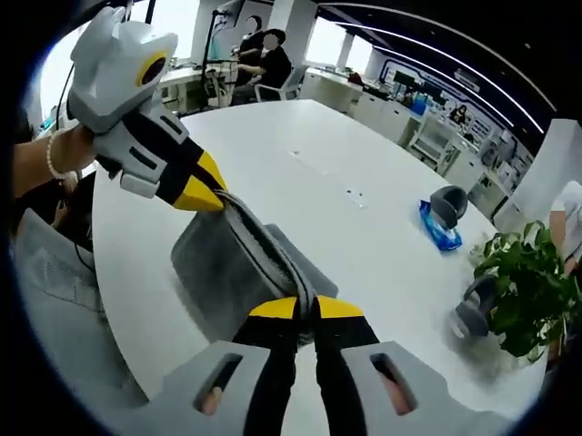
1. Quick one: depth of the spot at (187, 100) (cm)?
206.9 centimetres.
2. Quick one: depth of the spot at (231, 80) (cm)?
182.6 centimetres.
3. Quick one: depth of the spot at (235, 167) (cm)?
44.8 centimetres.
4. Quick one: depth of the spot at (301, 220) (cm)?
37.7 centimetres.
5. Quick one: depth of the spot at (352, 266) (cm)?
32.6 centimetres.
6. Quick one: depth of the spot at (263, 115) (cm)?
72.5 centimetres.
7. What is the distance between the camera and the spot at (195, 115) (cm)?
64.5 centimetres.
